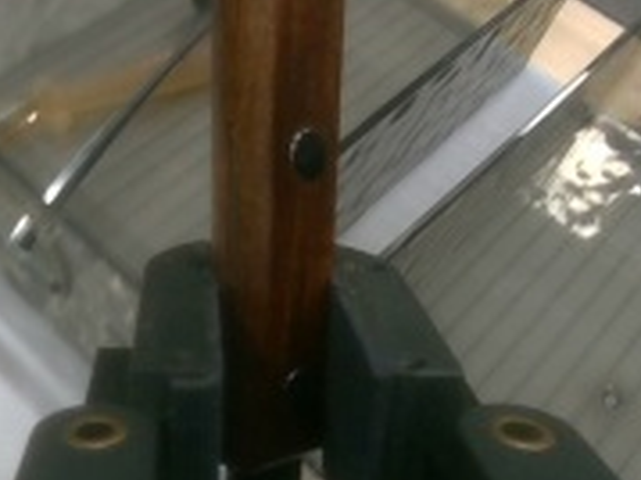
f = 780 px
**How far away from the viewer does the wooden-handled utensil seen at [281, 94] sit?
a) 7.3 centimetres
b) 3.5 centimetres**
a) 7.3 centimetres

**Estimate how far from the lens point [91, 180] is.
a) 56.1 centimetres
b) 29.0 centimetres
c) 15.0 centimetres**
b) 29.0 centimetres

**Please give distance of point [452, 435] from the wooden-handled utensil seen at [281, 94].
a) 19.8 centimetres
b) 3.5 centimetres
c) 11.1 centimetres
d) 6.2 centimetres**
b) 3.5 centimetres

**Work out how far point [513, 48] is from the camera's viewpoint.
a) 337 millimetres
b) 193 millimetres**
a) 337 millimetres

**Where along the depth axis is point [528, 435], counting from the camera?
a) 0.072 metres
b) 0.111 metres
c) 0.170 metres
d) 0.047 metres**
a) 0.072 metres

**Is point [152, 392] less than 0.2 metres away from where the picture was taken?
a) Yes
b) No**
a) Yes

